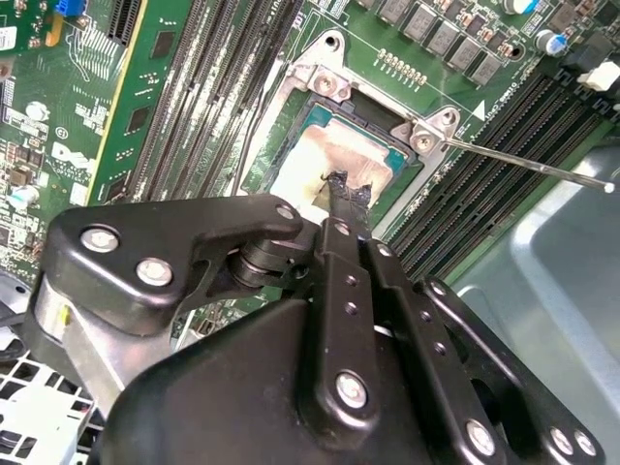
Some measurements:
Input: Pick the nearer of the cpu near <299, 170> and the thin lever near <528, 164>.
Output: The thin lever
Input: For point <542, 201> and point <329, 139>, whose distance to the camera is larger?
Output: Point <542, 201>
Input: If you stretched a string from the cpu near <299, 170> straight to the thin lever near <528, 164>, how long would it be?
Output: 8.5 centimetres
